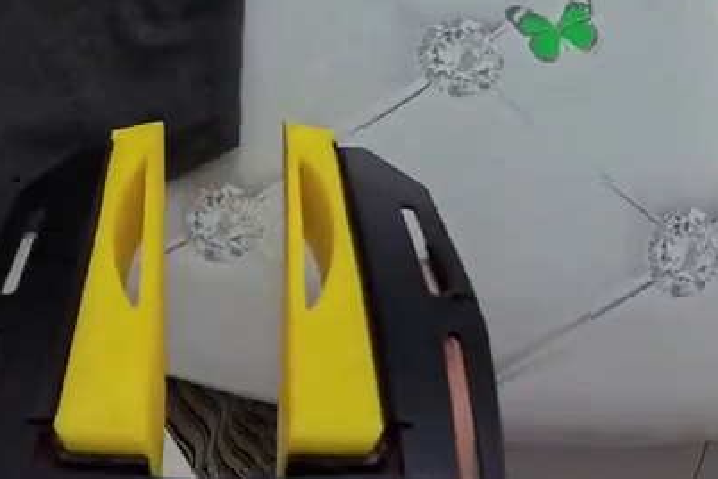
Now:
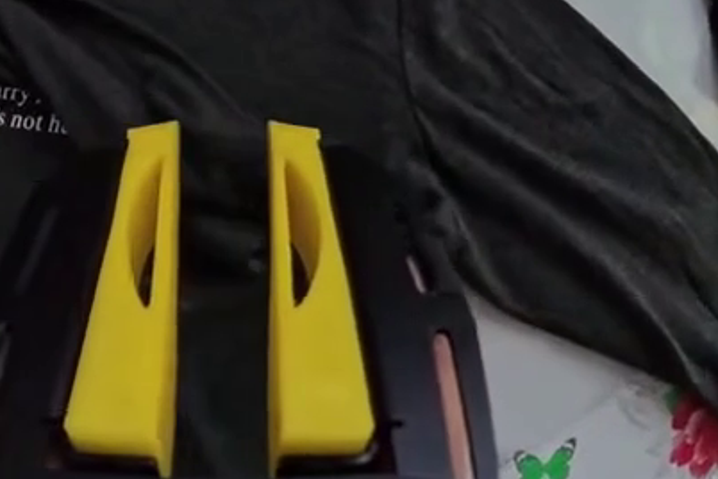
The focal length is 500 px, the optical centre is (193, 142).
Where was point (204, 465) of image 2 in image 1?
[130, 79]
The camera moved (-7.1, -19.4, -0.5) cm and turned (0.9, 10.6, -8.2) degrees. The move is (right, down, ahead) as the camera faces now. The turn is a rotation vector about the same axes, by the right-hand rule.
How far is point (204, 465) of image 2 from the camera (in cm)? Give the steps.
Same point in image 1: (130, 79)
Lens distortion: too large to triangulate
Depth ~ 22.2 cm
